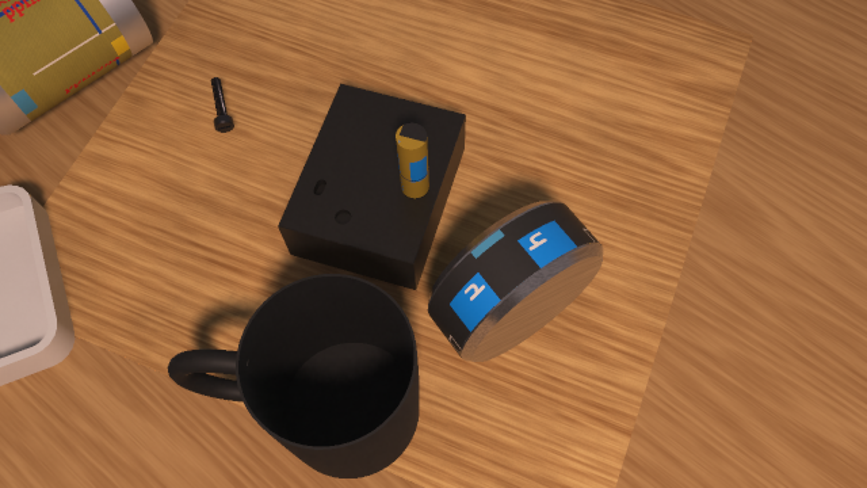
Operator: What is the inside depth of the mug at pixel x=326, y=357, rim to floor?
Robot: 8.6 cm
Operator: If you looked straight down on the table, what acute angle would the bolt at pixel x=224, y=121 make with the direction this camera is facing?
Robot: 13 degrees
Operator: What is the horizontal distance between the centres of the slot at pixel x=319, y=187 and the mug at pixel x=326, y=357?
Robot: 10.9 cm
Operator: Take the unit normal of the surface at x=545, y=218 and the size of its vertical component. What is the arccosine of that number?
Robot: 24 degrees
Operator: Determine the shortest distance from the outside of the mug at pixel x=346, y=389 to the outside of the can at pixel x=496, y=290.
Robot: 1.8 cm
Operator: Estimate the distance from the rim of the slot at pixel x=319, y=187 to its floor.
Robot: 0.5 cm
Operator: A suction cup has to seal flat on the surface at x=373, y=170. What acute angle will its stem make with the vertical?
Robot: 0 degrees
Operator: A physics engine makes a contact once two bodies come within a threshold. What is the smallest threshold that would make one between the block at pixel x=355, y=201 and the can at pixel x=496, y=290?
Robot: 2.2 cm
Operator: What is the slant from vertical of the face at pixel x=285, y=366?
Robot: 2 degrees
